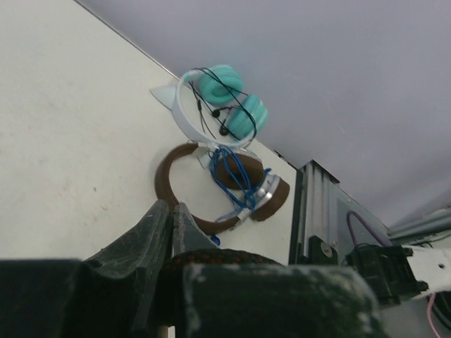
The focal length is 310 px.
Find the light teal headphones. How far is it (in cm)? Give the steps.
Position in the image: (220, 84)
Edge pixels: (213, 66), (250, 133)
Span in the image = √((250 − 213)² + (133 − 66)²) = 77 px
Physical span ≈ 14.7 cm
Depth = focal length × physical span ÷ span in the image = 310 × 14.7 ÷ 77 = 59.2 cm
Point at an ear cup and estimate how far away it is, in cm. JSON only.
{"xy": [239, 124], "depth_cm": 56.8}
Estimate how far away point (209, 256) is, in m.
0.081
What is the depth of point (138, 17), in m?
0.610
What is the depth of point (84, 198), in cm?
38.6
